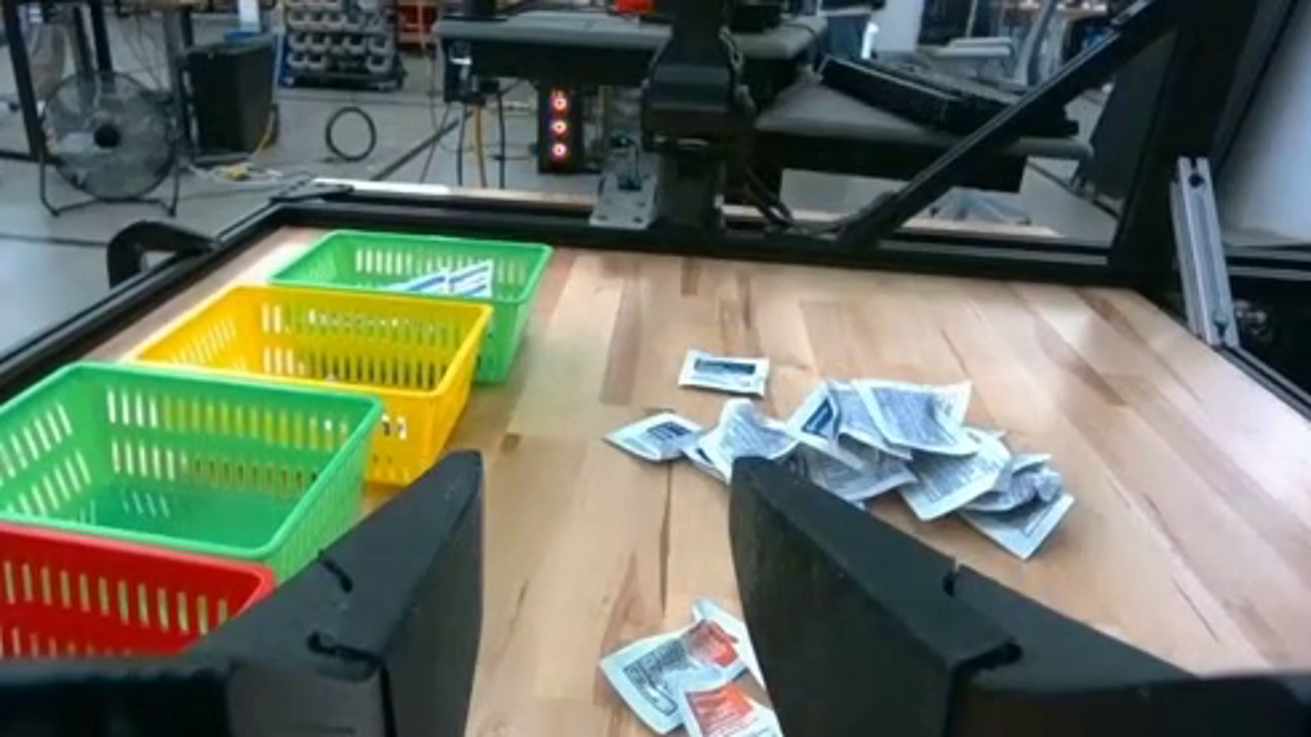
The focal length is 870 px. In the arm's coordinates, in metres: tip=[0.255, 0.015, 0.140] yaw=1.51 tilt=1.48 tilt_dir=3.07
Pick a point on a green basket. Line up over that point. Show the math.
Green basket: at (174, 460)
Spot straight below the gripper: below the picture
Gap right in the picture ≈ -0.173 m
Gap up in the picture ≈ 0.243 m
Picture right, in the arm's axes = (cos(yaw), sin(yaw)) = (cos(1.51), sin(1.51)) = (0.061, 0.998)
Picture up, in the arm's axes = (-sin(yaw), cos(yaw)) = (-0.998, 0.061)
Move = gap right * picture right + gap up * picture up = -0.173 * (0.061, 0.998) + 0.243 * (-0.998, 0.061) = (-0.253, -0.158) m
New position = tip + move = (0.255, 0.015) + (-0.253, -0.158) = (0.002, -0.143) m
Distance to move = sqrt((-0.253)^2 + (-0.158)^2) = 0.298 m
Lined up already (within 0.02 m)? 0.298 >= 0.02, so no
